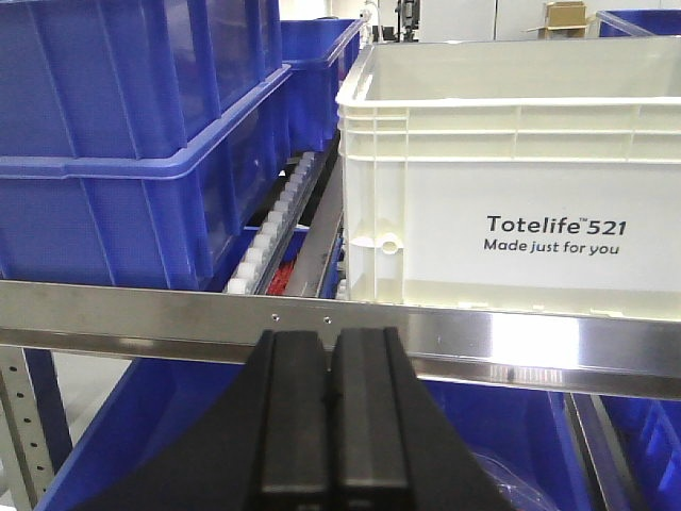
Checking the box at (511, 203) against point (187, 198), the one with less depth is the box at (511, 203).
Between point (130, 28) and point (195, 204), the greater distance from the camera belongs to point (195, 204).
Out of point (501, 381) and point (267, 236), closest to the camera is point (501, 381).
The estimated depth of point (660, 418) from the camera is 79.4 cm.
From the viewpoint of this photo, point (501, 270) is 46.7 cm away.
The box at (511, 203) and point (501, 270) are 6.6 cm apart.
